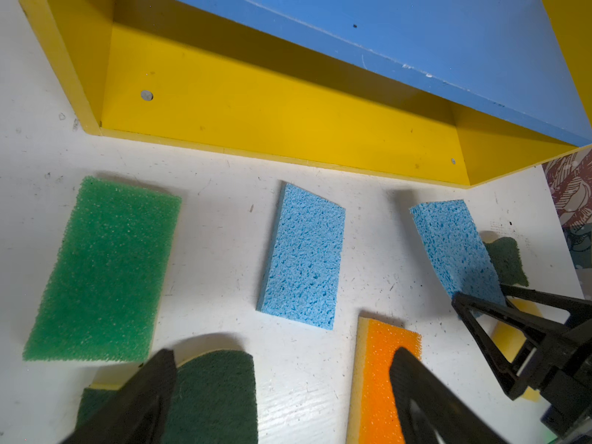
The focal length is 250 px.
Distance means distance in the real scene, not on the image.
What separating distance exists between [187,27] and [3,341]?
0.925 feet

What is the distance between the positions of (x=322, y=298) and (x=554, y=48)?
39.3 centimetres

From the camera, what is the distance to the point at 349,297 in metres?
0.276

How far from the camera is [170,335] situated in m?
0.192

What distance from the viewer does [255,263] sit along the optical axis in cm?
23.6

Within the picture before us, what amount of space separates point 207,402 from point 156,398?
0.373ft

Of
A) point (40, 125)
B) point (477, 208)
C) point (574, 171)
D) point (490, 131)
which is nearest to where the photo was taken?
point (40, 125)

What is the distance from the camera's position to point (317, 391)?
0.775ft

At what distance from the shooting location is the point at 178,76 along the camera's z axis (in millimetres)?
229

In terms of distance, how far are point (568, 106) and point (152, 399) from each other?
0.432m

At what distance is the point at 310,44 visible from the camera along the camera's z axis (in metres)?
0.139

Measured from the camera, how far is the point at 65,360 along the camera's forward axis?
0.147m

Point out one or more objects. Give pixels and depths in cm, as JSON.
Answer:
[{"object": "orange-topped sponge", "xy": [377, 369], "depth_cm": 24.8}, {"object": "green-topped sponge", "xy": [102, 269], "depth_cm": 16.4}, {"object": "wavy dark green sponge", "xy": [215, 393], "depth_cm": 17.7}]

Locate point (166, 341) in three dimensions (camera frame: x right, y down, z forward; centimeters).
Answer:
(-10.1, 8.6, 19.0)

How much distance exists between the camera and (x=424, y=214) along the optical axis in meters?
0.282

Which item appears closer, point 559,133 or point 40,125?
point 40,125

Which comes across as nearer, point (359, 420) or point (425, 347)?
point (359, 420)

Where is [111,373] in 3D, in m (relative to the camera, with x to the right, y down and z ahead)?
(-0.130, 0.100, 0.171)
